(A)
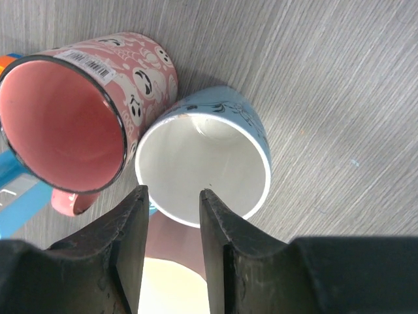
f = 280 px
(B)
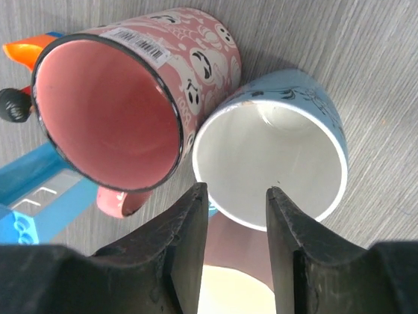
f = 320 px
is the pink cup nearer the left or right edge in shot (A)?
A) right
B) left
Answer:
B
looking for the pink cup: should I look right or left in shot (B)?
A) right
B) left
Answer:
B
